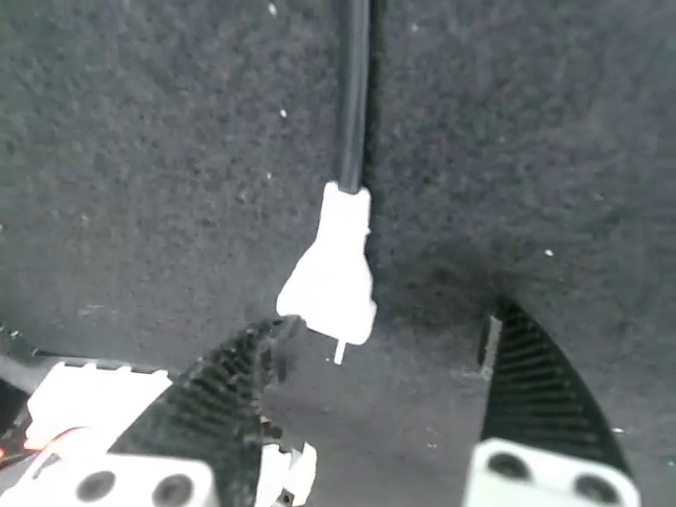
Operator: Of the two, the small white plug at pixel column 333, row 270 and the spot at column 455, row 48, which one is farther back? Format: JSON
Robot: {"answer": "small white plug at pixel column 333, row 270"}
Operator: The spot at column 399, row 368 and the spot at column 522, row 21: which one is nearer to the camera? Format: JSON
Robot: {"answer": "spot at column 522, row 21"}
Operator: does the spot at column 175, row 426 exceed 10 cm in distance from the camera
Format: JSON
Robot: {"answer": false}
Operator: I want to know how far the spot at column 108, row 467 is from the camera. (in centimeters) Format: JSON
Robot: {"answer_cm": 7.7}
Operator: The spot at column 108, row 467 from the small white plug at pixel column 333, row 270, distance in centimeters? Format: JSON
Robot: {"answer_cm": 5.7}
